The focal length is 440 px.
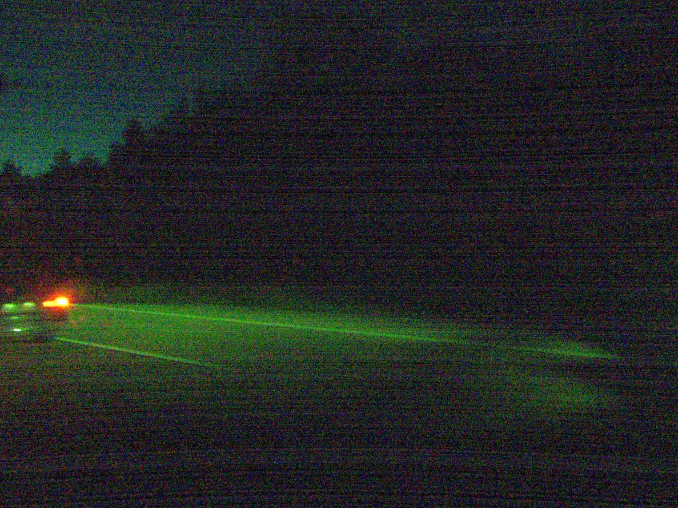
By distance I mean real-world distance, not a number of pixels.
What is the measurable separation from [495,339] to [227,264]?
15030 mm

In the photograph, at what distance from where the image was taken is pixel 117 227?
32.0 m

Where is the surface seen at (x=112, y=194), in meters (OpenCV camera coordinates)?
(-20.96, -5.27, 39.77)

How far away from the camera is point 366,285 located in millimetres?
15518

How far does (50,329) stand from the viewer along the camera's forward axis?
6.04 metres

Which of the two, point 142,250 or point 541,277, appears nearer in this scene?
point 541,277

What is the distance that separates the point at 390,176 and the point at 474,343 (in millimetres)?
17926

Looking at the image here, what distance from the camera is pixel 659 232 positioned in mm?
13753

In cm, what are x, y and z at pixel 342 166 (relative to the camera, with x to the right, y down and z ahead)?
(20, -588, 3063)

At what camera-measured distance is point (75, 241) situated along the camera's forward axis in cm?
3316

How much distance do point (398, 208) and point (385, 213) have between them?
1.57 metres

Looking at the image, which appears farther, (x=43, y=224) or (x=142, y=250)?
(x=43, y=224)

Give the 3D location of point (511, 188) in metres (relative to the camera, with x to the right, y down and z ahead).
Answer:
(7.58, -2.79, 19.43)

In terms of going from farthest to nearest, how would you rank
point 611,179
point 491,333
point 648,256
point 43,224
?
point 43,224 → point 611,179 → point 648,256 → point 491,333

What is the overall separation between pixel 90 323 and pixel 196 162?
27539 mm

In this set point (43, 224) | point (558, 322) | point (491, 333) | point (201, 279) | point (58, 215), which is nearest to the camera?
point (491, 333)

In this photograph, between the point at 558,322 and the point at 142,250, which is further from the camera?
the point at 142,250

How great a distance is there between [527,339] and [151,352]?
7.07 meters

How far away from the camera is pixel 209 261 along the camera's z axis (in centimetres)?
2166

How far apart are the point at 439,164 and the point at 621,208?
9.07 metres

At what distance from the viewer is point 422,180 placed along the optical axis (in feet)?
72.7

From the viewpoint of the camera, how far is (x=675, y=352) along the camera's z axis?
7.55 meters

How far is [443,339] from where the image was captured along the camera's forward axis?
8.67 meters
